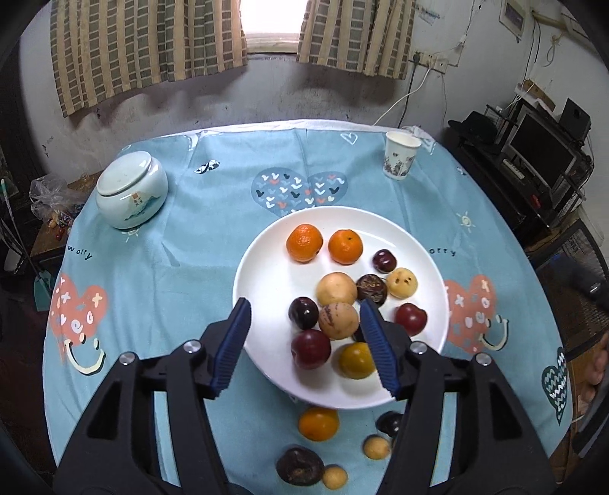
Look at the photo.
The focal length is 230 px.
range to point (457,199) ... 409 millimetres.
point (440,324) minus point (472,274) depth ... -74 millimetres.
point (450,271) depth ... 310 millimetres.
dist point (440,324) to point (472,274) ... 140 millimetres.
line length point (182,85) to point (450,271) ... 1078 millimetres.
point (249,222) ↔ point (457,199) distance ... 412 millimetres.
